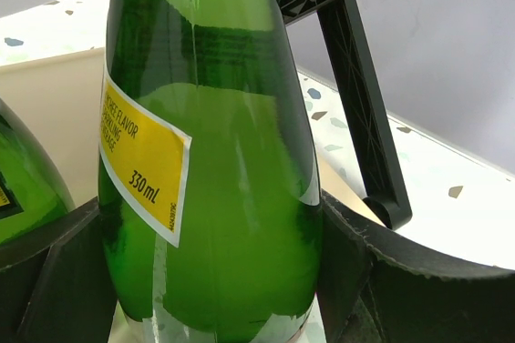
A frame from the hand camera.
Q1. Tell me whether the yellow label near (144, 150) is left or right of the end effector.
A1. left

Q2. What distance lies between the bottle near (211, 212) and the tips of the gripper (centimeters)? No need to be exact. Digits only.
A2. 7

